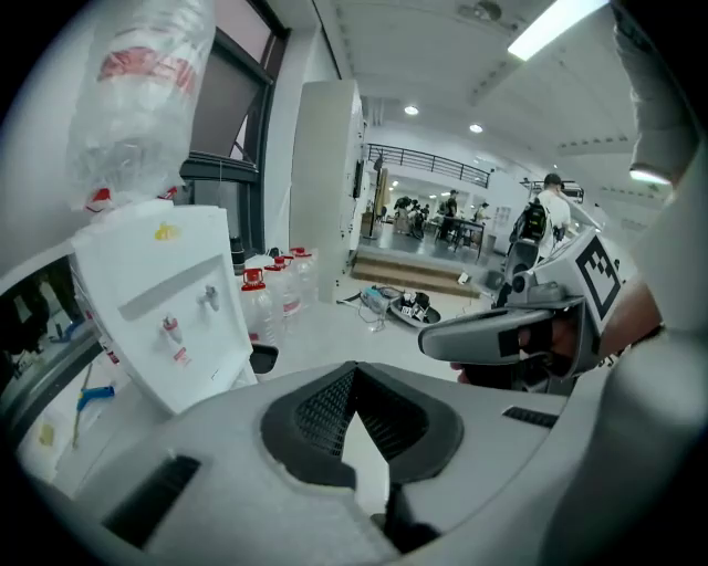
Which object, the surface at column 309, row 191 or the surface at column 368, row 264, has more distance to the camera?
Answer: surface at column 368, row 264
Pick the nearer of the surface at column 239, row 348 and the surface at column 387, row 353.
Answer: surface at column 239, row 348
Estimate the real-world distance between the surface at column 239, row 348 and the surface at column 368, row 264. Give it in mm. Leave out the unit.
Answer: 2028
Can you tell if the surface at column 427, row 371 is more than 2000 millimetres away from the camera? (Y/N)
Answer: N
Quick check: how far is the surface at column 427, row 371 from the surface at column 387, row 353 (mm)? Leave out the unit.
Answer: 286
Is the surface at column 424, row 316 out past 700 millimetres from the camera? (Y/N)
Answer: Y
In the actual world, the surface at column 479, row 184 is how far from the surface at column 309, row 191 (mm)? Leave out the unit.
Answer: 7085
